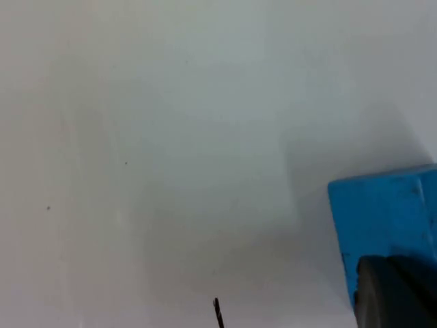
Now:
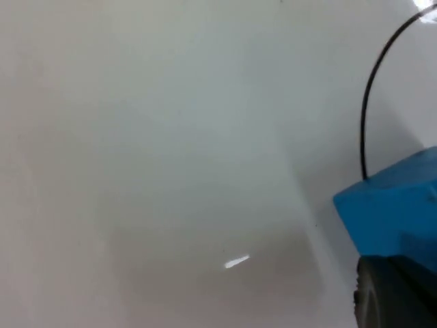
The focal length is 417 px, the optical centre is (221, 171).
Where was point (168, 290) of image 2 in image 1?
[299, 218]
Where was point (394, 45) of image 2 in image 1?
out of view
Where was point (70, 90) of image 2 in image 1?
[233, 33]
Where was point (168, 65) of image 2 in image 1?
[316, 22]
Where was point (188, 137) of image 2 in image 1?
[327, 88]
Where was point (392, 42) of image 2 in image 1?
out of view
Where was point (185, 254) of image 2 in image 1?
[315, 190]
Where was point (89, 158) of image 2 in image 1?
[244, 94]
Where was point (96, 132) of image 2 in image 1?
[251, 73]
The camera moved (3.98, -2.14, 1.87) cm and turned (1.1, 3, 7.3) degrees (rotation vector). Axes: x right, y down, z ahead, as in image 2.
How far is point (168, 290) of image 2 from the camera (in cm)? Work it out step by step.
In image 1: (299, 218)
Lens distortion: small
Corrected for the turn = (299, 218) rotated by (-1.1, -3, -7.3) degrees = (283, 217)
Shift in x = 283 − 168 = 115 px
Pixels from centre = 283 − 221 = 62 px
Depth = (focal length × move right − pixels from centre × move ahead) / shift = (417 × 3.98 − 62 × 1.87) / 115 = (1659.66 − 115.94) / 115 = 1543.72 / 115 = 13.4 cm
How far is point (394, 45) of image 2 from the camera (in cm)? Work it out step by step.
In image 1: out of view, so can't triangulate
Depth ≈ 17.7 cm
